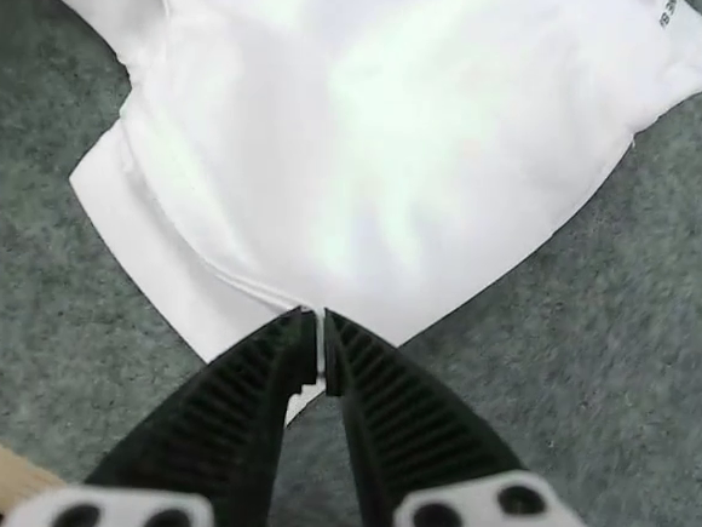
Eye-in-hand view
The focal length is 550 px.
The spot at pixel (404, 118) lies at roughly 18.7 cm from the camera.
The white shirt at (389, 147) lies at roughly 18.5 cm from the camera.
The spot at pixel (431, 486) lies at roughly 8.2 cm from the camera.
